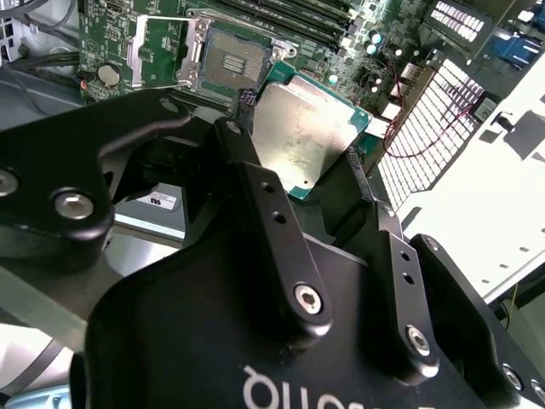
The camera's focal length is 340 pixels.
As the crow flies, the spot at column 238, row 60 to the cpu cover seen at column 163, row 47 is 7.2 cm.
Looking through the camera, the cpu cover seen at column 163, row 47 is about 31.2 cm away.
The camera sees the spot at column 459, row 175 at a depth of 21.0 cm.
Measured from the camera, the spot at column 447, row 318 is 10.6 cm away.
From where the picture was taken, the spot at column 275, row 179 is about 9.8 cm away.
Looking through the camera, the spot at column 238, row 60 is about 31.4 cm away.
